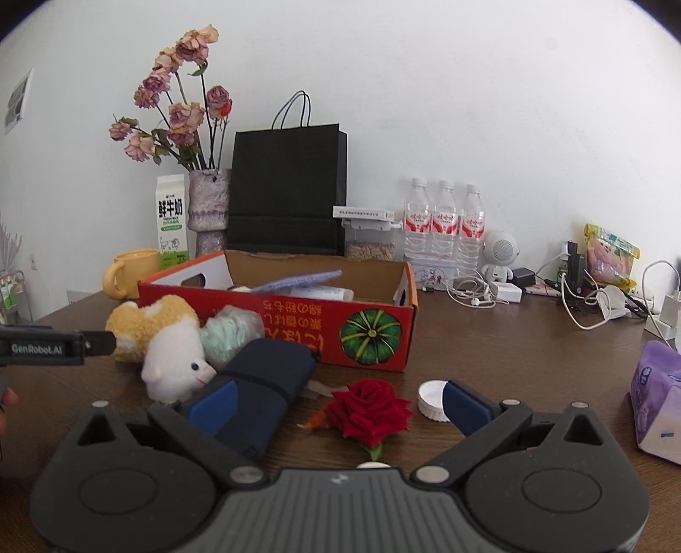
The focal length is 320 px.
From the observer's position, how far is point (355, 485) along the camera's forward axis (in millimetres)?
52

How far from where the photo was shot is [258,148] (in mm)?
621

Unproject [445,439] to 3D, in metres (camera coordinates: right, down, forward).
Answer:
(0.080, 0.101, 0.218)

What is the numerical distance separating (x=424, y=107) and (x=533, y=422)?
75.5 cm

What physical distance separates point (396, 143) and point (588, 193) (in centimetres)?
52.2

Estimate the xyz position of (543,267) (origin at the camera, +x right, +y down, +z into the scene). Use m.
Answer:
(0.508, -0.099, 0.672)

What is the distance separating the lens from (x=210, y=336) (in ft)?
0.885

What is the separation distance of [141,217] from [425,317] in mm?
902

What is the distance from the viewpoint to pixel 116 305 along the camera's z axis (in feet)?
1.503

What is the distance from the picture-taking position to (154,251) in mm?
543

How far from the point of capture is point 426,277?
0.609 metres

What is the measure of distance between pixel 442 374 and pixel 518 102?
0.707m

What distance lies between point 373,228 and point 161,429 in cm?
57.7

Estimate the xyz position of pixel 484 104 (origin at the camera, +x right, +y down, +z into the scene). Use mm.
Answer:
(344, -486, 587)

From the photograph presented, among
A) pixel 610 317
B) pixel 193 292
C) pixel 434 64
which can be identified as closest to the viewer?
pixel 193 292

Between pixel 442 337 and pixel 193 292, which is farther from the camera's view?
pixel 442 337

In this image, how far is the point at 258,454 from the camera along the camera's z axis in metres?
0.178

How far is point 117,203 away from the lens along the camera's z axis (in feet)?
2.751

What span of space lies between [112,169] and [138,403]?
100.9cm

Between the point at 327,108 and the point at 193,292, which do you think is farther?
the point at 327,108

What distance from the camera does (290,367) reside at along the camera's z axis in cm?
24.7

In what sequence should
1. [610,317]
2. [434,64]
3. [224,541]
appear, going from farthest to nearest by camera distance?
[434,64] > [610,317] > [224,541]

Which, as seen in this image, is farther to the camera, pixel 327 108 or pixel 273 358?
pixel 327 108
